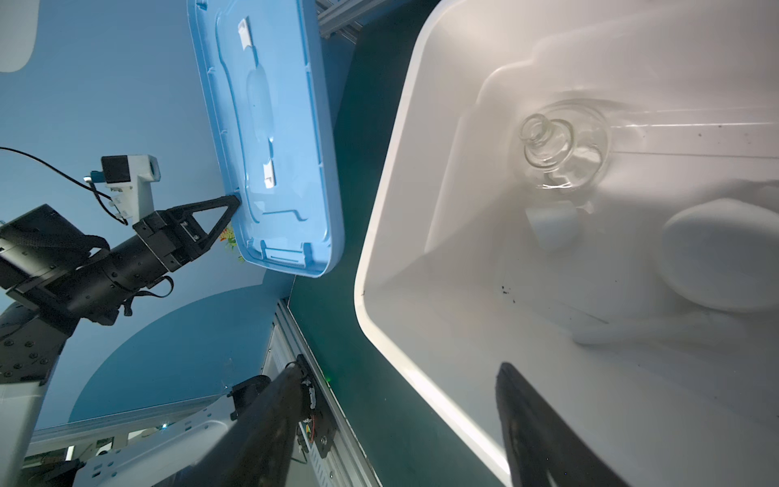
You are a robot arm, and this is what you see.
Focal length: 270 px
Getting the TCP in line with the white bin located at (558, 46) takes 4.7 inches right and 4.1 inches up.
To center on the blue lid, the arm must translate left.
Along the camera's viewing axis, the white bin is 7.5 inches out.
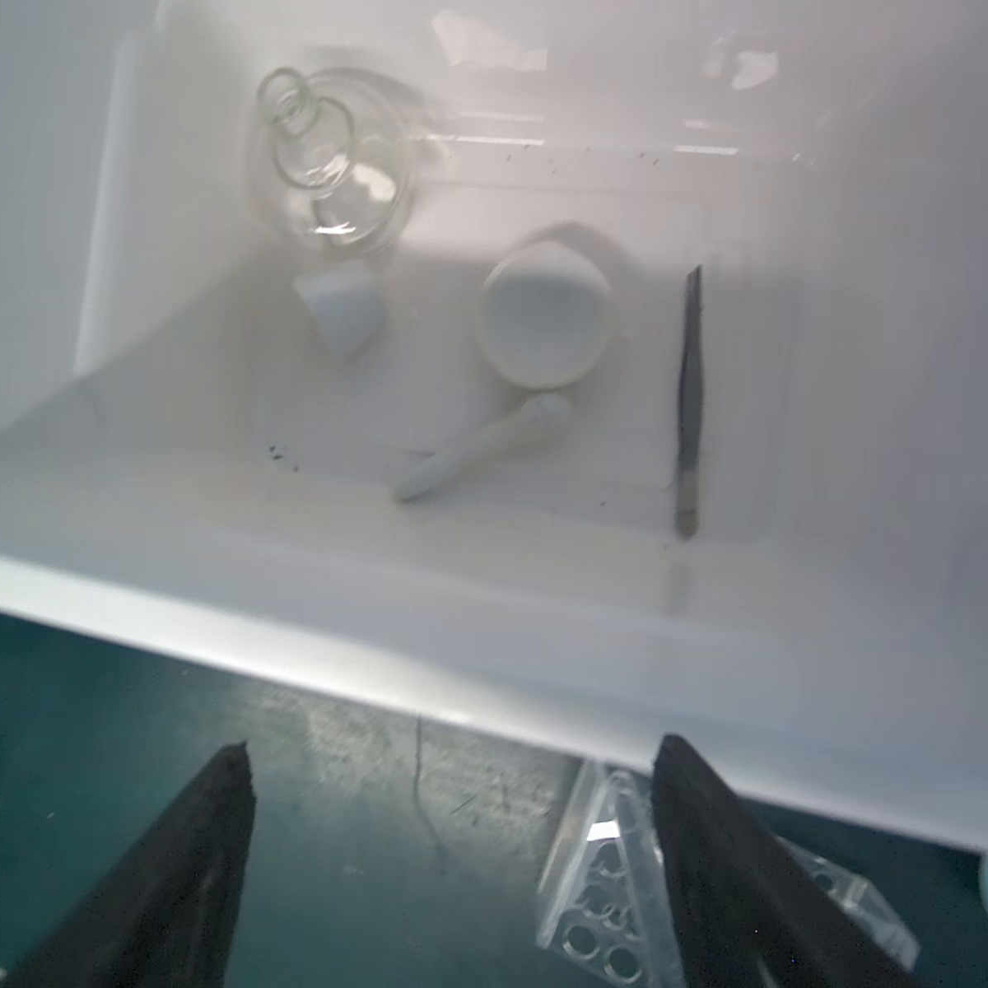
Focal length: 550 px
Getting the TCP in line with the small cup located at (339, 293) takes 1.8 inches left and 1.2 inches up.
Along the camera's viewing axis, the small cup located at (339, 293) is 10.6 inches out.
